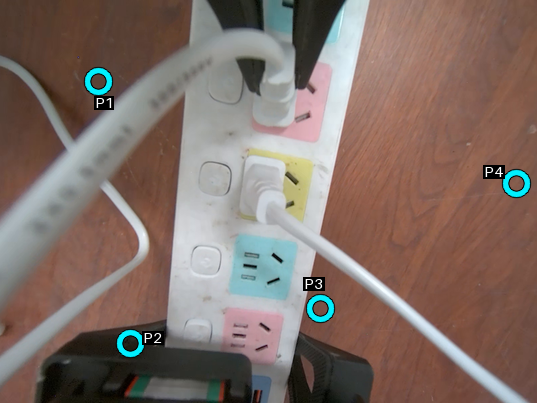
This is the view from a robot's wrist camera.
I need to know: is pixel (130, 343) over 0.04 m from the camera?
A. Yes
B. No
A. Yes
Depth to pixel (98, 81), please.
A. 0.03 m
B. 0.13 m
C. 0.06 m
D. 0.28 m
B. 0.13 m
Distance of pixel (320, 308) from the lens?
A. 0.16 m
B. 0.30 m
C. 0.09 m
A. 0.16 m
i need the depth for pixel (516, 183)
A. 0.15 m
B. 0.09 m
A. 0.15 m
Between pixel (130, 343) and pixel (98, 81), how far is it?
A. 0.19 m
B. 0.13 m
B. 0.13 m
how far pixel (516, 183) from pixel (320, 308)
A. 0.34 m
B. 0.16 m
B. 0.16 m
